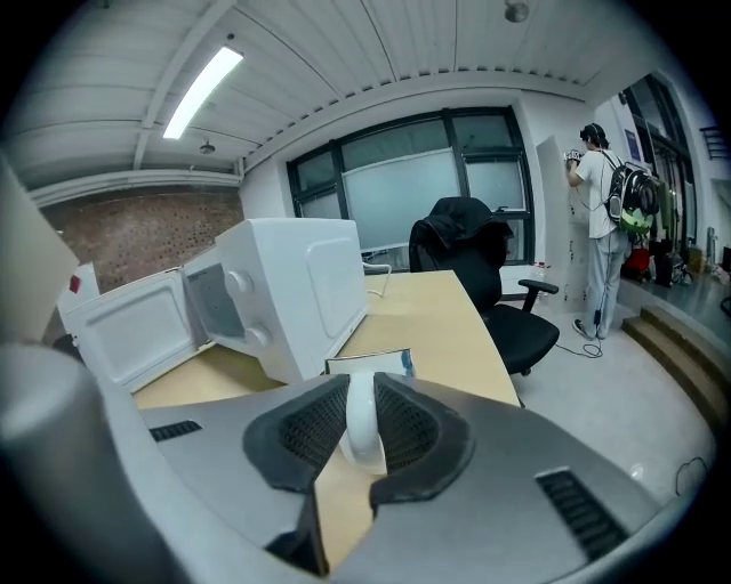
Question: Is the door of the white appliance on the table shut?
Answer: No, it's open.

Question: I'd like to know the distance between the chair @ (468, 246) and point (504, 187). Answer in m. Leave out the unit.
Answer: 1.61

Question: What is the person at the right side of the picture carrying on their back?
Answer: A backpack.

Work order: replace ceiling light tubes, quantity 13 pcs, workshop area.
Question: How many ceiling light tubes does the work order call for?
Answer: 13 pcs

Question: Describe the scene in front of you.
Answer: You are at a light wooden table in a bright indoor room, with a white object between your gripper's fingers. A white microwave with its door open sits on the table, and a black office chair with a dark garment over its back stands beyond it. To the right, a person wearing a backpack stands near some steps, and there are large windows at the back.

Question: Depth reading at point (504, 187)? Answer in m. Leave out the unit.
Answer: 1.52

Question: Of point (363, 165) and the chair @ (468, 246), which lies nearer to the camera?
Answer: chair @ (468, 246)

Question: Let me know the depth of point (367, 163). Answer in m. Leave out the unit.
Answer: 2.08

